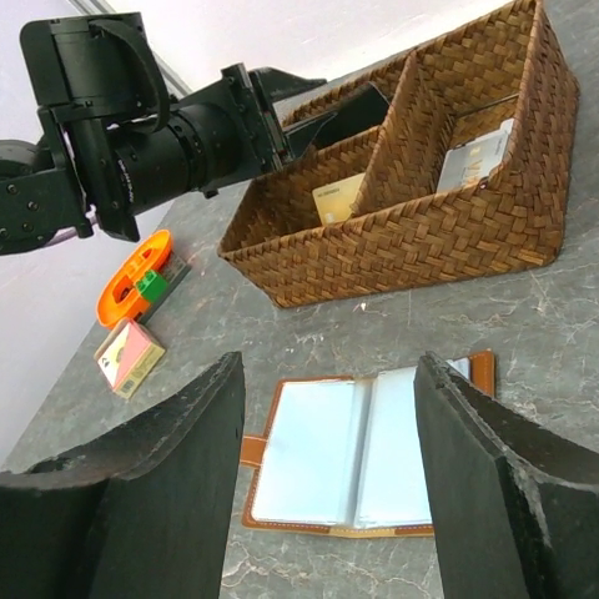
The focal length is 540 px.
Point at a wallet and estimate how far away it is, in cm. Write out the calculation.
Location: (332, 456)
Opposite edges: (322, 378), (338, 536)
Apparent size = √((338 − 322)² + (536 − 378)²) = 159 px
Actual size ≈ 10.1 cm
Distance from the camera = focal length × actual size / apparent size = 540 × 10.1 / 159 = 34.3 cm
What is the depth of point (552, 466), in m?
0.07
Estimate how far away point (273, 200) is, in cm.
50.6
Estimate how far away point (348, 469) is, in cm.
32.3
